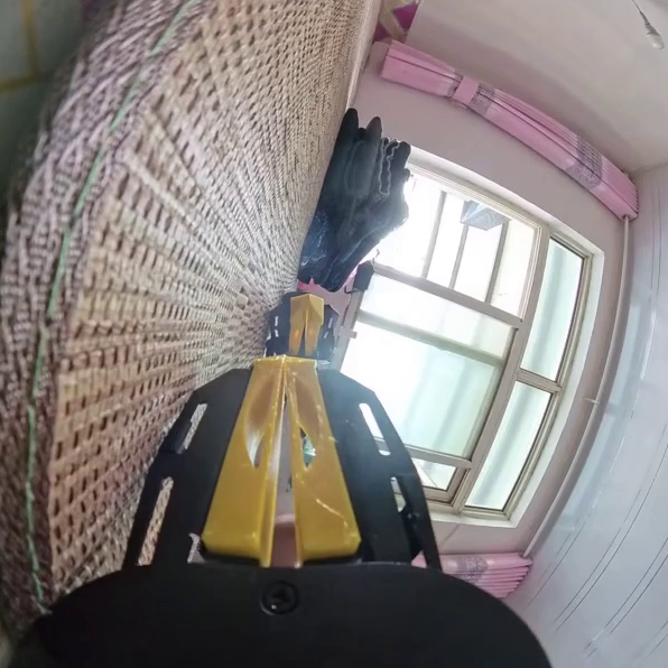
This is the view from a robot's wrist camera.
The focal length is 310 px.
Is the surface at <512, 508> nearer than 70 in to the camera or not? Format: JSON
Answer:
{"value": false}
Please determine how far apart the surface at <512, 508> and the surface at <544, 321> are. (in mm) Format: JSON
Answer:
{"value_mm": 1872}
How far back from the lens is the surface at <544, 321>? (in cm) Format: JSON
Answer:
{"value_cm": 256.1}
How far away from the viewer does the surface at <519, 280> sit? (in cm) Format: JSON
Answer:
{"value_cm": 246.7}
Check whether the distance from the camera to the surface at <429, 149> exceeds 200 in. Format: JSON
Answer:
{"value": false}
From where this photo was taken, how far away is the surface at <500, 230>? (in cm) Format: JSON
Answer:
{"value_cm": 239.8}
